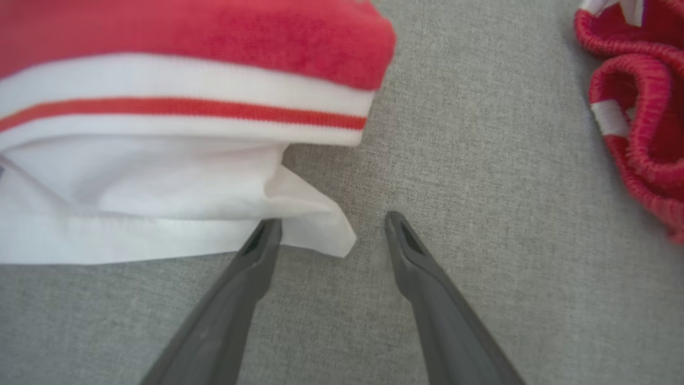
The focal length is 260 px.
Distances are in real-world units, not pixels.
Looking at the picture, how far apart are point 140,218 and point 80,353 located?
5.4cm

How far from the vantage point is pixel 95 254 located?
0.291 ft

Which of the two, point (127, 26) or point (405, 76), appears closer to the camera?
point (127, 26)

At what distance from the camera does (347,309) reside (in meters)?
0.094

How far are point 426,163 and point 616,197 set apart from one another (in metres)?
0.089

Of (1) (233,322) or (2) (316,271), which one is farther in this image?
(2) (316,271)

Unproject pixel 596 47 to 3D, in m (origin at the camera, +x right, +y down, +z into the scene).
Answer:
(0.120, -0.067, 0.116)

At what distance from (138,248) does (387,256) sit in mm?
89

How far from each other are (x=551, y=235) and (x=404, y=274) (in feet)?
0.229

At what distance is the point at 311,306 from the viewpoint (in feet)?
0.308

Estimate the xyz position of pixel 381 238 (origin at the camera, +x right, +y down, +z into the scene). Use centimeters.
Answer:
(1.5, 1.8, 9.9)

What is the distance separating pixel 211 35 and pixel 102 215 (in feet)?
0.250

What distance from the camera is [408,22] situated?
121 millimetres

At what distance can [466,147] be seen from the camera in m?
0.109

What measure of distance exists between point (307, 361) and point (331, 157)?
0.074 metres

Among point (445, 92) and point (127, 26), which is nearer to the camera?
point (127, 26)

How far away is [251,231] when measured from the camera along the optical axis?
0.094 meters

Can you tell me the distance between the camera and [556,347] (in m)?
0.097

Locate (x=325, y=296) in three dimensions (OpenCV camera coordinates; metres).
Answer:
(-0.006, 0.038, 0.095)

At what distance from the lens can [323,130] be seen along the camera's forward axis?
69 mm

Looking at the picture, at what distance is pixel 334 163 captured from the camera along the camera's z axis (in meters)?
0.102
